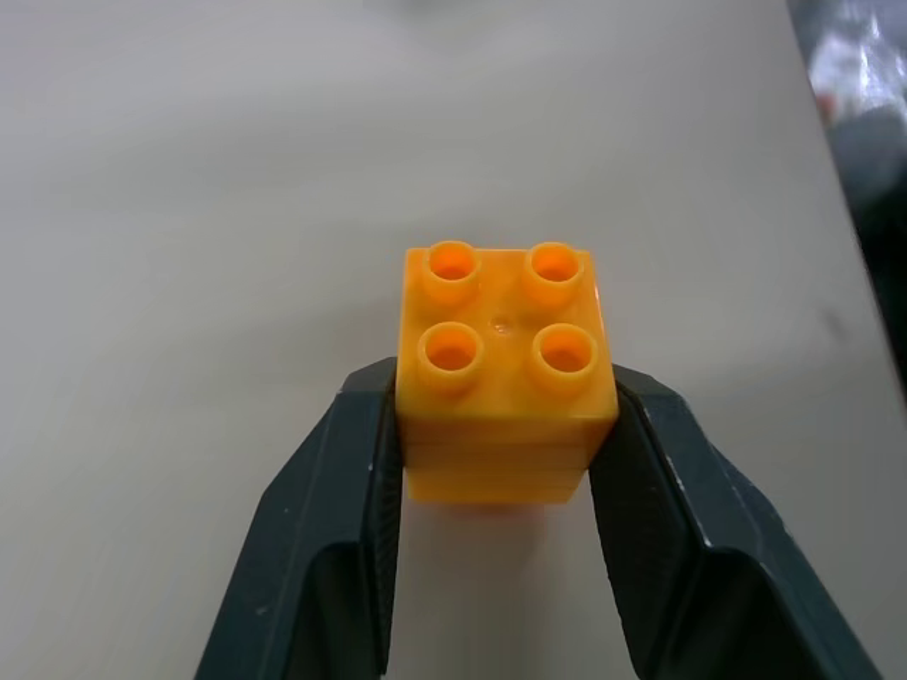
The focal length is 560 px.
Query: Quick one: depth of the orange cube at pixel (508, 393)? Report lengths in cm. Roughly is fine. Format: JSON
Result: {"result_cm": 8}
Query: What's the actual width across the orange cube at pixel (508, 393)? Report lengths in cm. Roughly is fine. Format: JSON
Result: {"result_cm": 3}
